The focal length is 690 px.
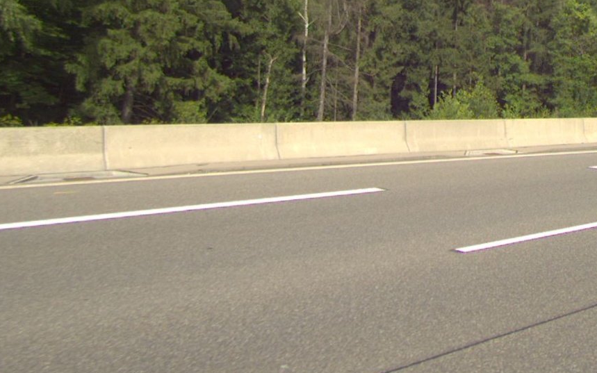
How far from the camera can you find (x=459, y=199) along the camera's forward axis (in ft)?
32.2

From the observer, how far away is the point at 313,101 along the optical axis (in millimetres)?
48431

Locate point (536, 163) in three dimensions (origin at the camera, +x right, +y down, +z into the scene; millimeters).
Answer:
(5276, -448, 14764)

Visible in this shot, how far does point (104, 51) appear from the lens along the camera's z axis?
38.1 meters

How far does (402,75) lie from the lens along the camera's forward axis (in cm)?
5631

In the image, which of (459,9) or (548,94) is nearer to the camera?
(548,94)

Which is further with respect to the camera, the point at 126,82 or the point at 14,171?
the point at 126,82

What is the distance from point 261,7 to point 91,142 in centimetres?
3797

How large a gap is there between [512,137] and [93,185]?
11407 millimetres

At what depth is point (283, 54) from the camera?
4631cm

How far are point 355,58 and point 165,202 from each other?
40655mm

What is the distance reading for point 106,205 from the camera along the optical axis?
376 inches

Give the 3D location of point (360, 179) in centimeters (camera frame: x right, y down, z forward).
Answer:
(109, -11, 1213)

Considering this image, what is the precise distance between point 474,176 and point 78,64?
3128 centimetres

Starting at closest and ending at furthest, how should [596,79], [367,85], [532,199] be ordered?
[532,199] → [367,85] → [596,79]

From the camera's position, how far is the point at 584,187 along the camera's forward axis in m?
10.7

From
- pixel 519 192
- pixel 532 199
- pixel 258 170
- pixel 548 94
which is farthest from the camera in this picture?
pixel 548 94

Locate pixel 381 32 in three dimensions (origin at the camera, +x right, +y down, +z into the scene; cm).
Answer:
(557, -991, 4569)

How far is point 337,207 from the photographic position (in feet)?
29.9

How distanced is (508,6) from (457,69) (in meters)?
6.68

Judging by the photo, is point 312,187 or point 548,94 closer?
point 312,187

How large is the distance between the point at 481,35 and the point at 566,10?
11393 millimetres

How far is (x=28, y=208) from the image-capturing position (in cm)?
950
